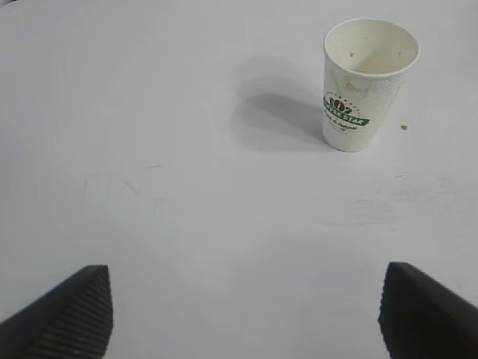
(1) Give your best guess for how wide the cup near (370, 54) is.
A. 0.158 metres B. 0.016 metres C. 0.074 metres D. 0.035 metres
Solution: C
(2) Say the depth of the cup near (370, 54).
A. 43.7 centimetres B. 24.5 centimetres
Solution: A
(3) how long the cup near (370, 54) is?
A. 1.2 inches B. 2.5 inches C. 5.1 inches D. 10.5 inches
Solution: C
